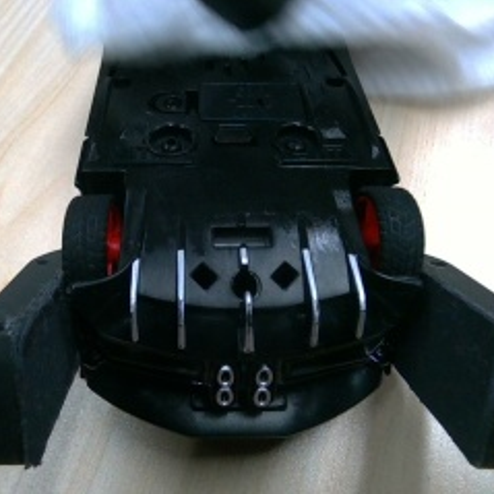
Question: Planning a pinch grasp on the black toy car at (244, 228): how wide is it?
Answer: Around 2.4 inches.

